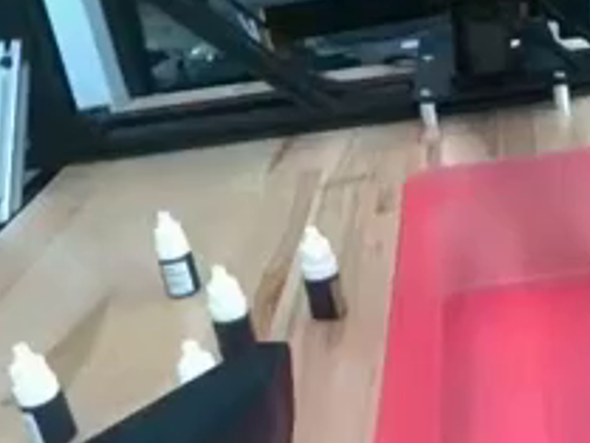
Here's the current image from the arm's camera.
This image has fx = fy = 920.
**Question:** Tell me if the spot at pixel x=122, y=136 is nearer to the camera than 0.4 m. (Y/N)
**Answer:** N.

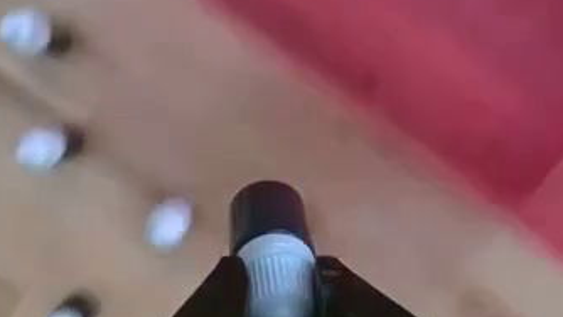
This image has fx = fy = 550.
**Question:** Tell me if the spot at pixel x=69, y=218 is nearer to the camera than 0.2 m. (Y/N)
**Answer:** N.

